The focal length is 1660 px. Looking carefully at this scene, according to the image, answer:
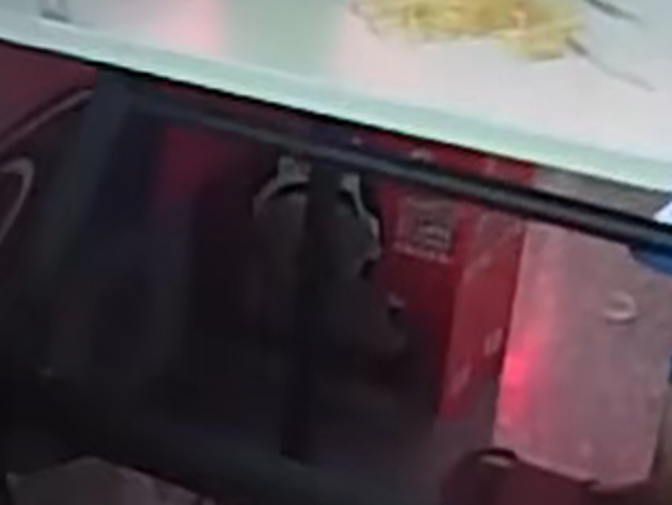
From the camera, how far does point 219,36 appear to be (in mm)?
871

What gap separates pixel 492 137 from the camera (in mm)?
715

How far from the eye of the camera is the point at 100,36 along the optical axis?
0.757 m

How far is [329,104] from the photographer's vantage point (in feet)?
2.349

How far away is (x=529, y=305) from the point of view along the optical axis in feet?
7.294

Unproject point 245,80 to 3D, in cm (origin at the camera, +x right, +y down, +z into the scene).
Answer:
(-4.0, -7.6, 73.2)

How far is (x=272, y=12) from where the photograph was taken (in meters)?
0.908

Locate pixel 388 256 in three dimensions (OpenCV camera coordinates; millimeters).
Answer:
(62, 5, 1979)

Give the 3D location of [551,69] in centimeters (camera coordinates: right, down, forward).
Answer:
(10.4, -8.9, 81.6)

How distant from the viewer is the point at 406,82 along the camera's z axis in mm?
806

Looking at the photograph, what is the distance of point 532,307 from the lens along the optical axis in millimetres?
2240

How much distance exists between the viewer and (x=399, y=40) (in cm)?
79.5
